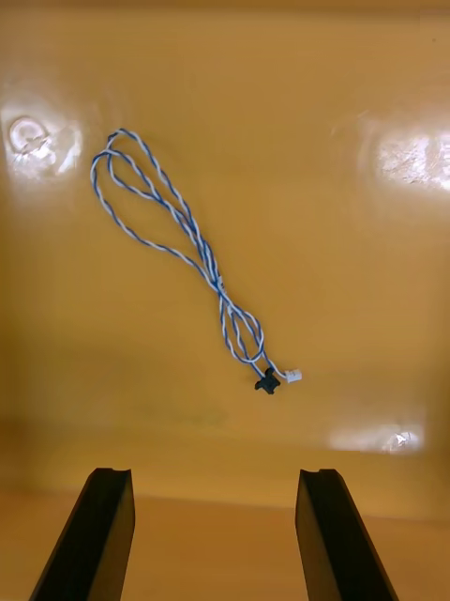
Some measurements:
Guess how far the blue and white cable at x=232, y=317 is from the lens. It's about 0.196m away.
